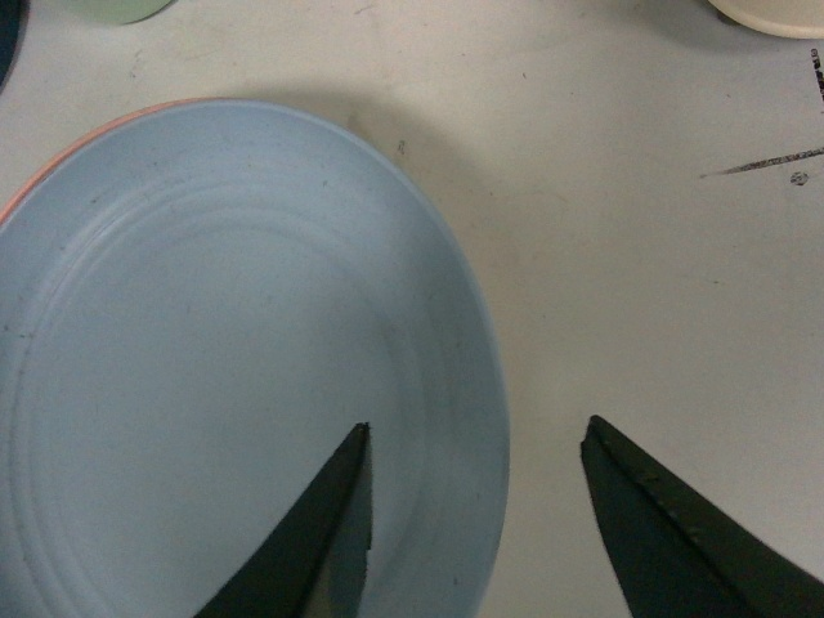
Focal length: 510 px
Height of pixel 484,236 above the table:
0 cm.
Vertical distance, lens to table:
18 cm.
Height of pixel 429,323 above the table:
2 cm.
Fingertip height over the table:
8 cm.
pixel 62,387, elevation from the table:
2 cm.
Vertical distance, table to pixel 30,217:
3 cm.
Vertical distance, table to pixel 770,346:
0 cm.
